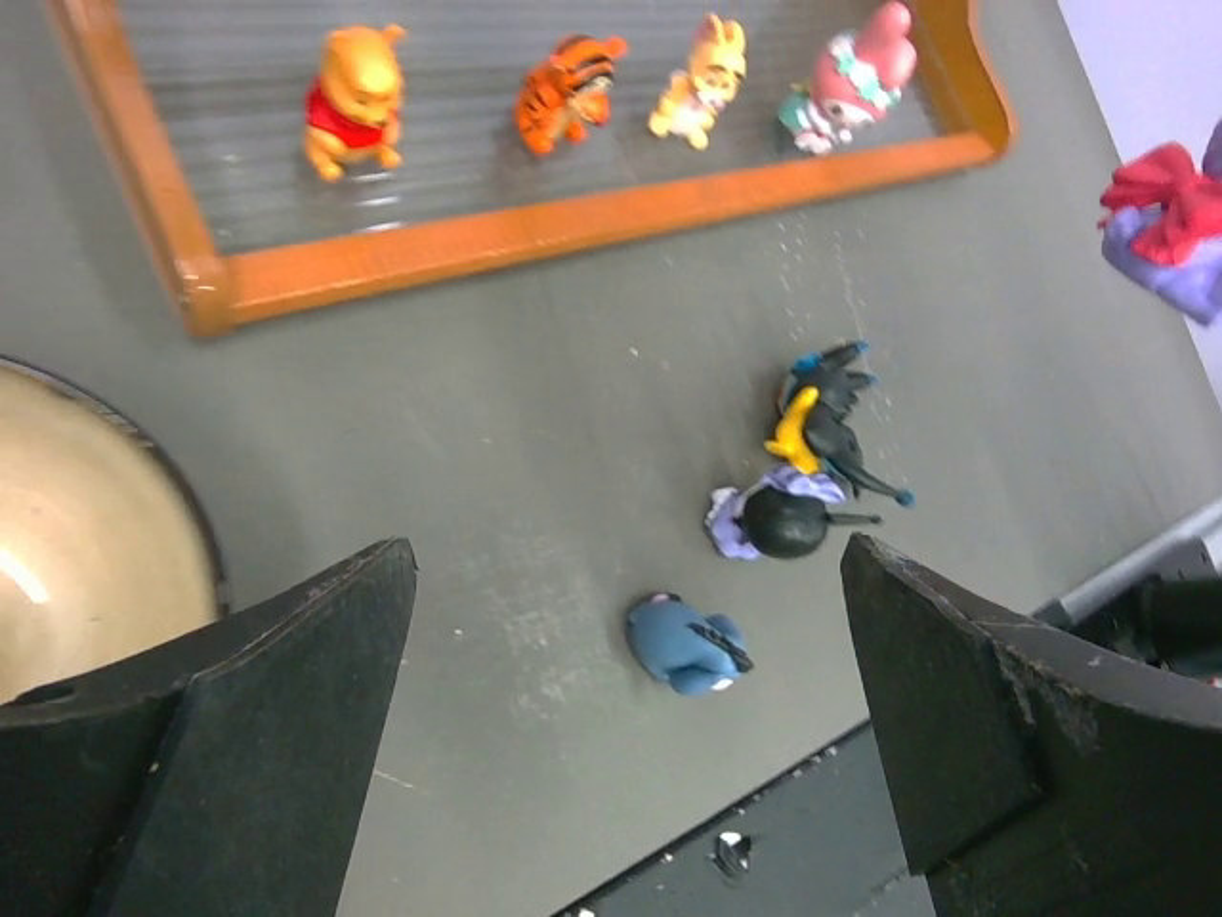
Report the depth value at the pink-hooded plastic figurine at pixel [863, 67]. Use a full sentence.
The range from the camera to the pink-hooded plastic figurine at pixel [863, 67] is 13.6 inches.
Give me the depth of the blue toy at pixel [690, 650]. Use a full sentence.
By my estimate, the blue toy at pixel [690, 650] is 10.7 inches from the camera.
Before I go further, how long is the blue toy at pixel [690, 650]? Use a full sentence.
The longest measurement of the blue toy at pixel [690, 650] is around 2.0 inches.
